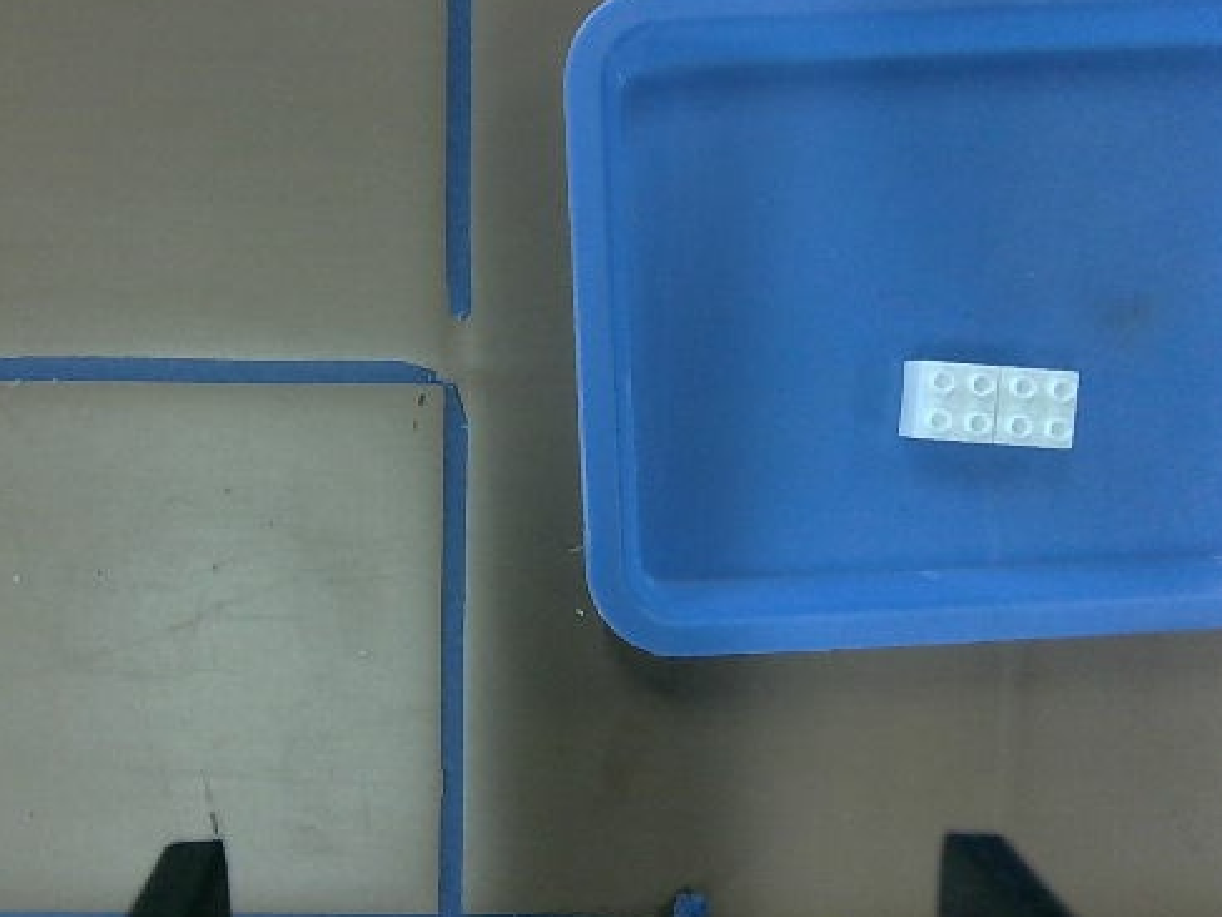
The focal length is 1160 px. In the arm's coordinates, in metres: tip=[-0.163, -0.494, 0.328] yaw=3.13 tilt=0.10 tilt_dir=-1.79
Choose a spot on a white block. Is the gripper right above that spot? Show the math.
White block: at (952, 397)
Where the gripper would land: (520, 557)
Offset right in the picture ~ 0.177 m
Offset up in the picture ~ 0.064 m
Picture right, in the arm's axes = (cos(yaw), sin(yaw)) = (cos(3.13), sin(3.13)) = (-1.000, 0.012)
Picture up, in the arm's axes = (-sin(yaw), cos(yaw)) = (-0.012, -1.000)
Move = offset right * picture right + offset up * picture up = 0.177 * (-1.000, 0.012) + 0.064 * (-0.012, -1.000) = (-0.178, -0.062) m
Target = tip + move = (-0.163, -0.494) + (-0.178, -0.062) = (-0.341, -0.556) m
Distance to move = sqrt((-0.178)**2 + (-0.062)**2) = 0.188 m
Lined up (within 0.02 m)? 0.188 >= 0.02, so no
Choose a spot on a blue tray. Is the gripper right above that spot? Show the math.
Blue tray: at (840, 179)
Where the gripper would land: (520, 557)
Offset right in the picture ~ 0.137 m
Offset up in the picture ~ 0.158 m
Picture right, in the arm's axes = (cos(yaw), sin(yaw)) = (cos(3.13), sin(3.13)) = (-1.000, 0.012)
Picture up, in the arm's axes = (-sin(yaw), cos(yaw)) = (-0.012, -1.000)
Move = offset right * picture right + offset up * picture up = 0.137 * (-1.000, 0.012) + 0.158 * (-0.012, -1.000) = (-0.139, -0.156) m
Target = tip + move = (-0.163, -0.494) + (-0.139, -0.156) = (-0.302, -0.650) m
Distance to move = sqrt((-0.139)**2 + (-0.156)**2) = 0.209 m
Lined up (within 0.02 m)? 0.209 >= 0.02, so no
